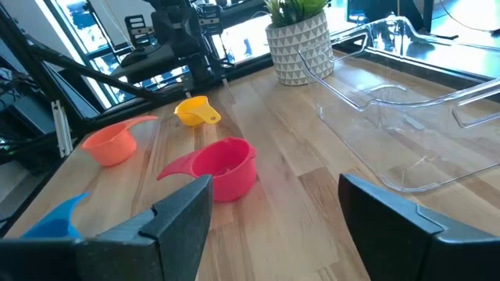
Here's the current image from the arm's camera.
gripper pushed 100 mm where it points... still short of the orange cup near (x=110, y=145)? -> yes
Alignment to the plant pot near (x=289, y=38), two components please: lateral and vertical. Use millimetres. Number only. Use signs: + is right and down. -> (+56, -69)
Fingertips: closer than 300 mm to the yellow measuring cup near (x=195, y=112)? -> no
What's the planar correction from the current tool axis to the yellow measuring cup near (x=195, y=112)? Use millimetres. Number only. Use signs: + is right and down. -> (-125, +65)
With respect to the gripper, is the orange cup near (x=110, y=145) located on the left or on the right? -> left
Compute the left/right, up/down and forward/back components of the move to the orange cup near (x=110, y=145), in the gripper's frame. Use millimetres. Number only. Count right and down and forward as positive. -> (-276, +115, +333)
